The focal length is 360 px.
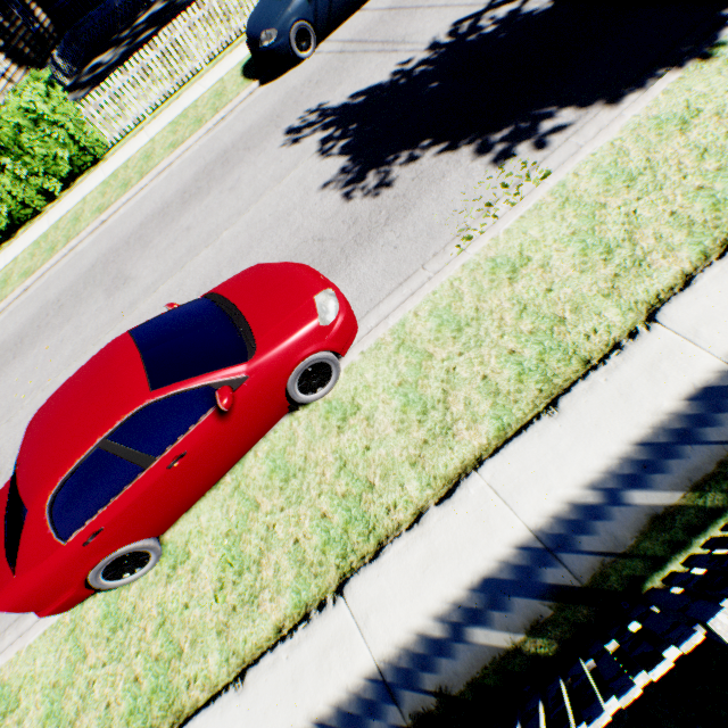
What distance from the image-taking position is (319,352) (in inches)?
160

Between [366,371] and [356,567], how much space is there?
2.11m

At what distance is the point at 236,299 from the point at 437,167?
12.5 feet

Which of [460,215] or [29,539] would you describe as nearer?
[29,539]

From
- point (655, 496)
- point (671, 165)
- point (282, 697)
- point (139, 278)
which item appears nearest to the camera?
point (655, 496)

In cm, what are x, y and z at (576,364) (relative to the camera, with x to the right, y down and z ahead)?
(210, 1, 361)

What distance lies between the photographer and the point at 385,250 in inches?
213

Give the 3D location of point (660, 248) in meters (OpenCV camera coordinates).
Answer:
(3.08, -1.20, 3.79)

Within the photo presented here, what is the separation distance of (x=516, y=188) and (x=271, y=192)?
184 inches

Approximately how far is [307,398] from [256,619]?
2.32 m

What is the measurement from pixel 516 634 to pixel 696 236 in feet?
13.6

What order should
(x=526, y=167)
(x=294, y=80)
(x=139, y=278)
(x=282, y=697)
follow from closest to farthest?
(x=282, y=697), (x=526, y=167), (x=139, y=278), (x=294, y=80)

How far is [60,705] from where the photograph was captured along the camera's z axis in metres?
4.10

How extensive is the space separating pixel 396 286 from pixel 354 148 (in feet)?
11.6

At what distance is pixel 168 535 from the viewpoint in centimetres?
455

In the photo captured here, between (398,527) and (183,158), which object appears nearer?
(398,527)

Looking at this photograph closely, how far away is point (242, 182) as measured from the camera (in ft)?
25.8

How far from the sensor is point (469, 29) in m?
7.12

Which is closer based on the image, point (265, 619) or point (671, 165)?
point (265, 619)

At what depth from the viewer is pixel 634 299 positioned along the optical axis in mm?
3664

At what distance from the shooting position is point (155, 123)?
37.1ft

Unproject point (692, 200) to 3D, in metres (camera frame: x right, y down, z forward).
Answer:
(3.50, -1.74, 3.88)

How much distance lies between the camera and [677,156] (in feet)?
13.7
